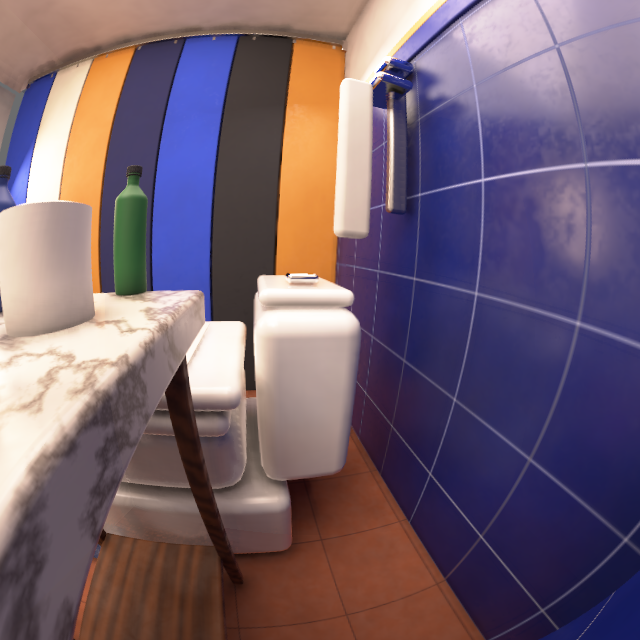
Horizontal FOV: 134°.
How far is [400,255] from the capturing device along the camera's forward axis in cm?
92.6

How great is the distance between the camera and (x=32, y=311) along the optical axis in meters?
0.143

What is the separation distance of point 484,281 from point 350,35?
1.990m

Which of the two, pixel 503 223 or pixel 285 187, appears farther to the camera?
pixel 285 187

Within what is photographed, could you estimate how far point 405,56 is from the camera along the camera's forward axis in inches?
26.13

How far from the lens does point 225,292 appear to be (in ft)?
5.073

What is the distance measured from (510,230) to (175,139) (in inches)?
67.98

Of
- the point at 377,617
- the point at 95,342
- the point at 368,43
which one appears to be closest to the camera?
the point at 95,342

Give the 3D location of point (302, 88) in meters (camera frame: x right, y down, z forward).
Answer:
(-0.112, -1.477, 1.309)

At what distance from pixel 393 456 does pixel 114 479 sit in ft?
3.423

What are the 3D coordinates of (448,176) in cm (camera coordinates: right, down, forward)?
(35.6, -39.7, 63.0)

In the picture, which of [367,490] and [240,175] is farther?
[240,175]

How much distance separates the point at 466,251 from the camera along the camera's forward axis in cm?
60.2

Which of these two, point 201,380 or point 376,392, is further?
point 376,392

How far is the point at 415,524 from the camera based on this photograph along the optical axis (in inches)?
29.27

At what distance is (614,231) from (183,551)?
108.9 centimetres

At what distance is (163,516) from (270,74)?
7.276 ft

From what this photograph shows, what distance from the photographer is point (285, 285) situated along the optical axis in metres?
0.647

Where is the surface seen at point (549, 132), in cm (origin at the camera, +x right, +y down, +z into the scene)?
(43.7, -35.7, 30.1)

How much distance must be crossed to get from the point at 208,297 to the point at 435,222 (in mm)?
1295

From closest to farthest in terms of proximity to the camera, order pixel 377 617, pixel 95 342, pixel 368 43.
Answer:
pixel 95 342 → pixel 377 617 → pixel 368 43

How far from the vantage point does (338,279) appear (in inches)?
64.45

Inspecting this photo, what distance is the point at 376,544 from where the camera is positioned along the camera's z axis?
2.300ft
